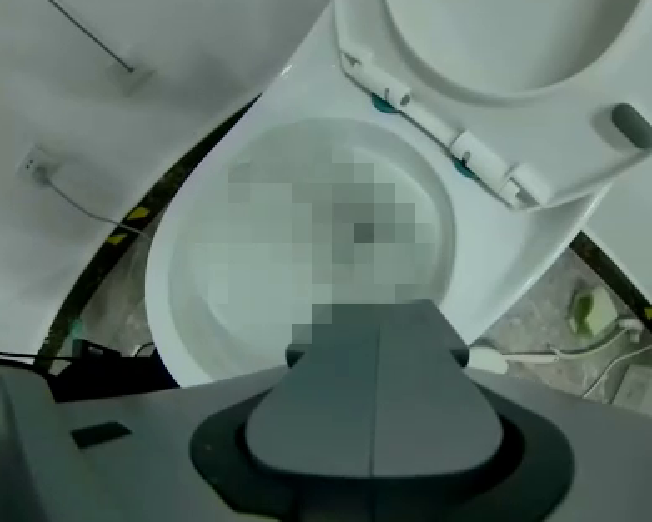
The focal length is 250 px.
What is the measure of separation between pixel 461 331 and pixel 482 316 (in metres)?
0.027

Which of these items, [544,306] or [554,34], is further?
[544,306]

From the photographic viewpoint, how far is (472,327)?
8.47 inches

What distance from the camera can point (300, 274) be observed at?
43.2cm

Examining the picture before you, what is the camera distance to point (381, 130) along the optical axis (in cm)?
29.6

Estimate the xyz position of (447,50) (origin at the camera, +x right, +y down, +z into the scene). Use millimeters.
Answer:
(108, -207, 177)

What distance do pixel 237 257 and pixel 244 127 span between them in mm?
185

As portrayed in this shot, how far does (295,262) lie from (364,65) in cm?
31.2

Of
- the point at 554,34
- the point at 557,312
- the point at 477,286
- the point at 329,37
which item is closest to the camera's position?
the point at 554,34

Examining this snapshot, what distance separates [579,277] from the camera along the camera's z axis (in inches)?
20.69

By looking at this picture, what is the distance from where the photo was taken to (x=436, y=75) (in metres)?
0.193

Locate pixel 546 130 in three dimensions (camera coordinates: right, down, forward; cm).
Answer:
(17.9, -11.0, 14.2)

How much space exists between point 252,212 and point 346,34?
0.931 ft

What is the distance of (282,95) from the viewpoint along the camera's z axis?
1.040ft

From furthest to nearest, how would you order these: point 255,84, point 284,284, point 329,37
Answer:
point 255,84
point 284,284
point 329,37

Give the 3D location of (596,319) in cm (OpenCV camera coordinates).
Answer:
(69.6, 17.9, 42.1)

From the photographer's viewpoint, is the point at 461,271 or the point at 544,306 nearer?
the point at 461,271

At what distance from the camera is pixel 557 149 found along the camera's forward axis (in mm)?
142

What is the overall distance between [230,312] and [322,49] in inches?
15.16

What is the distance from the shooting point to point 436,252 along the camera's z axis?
304 mm

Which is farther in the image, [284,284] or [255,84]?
[255,84]

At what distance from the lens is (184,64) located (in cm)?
54.2

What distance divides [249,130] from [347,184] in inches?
6.62
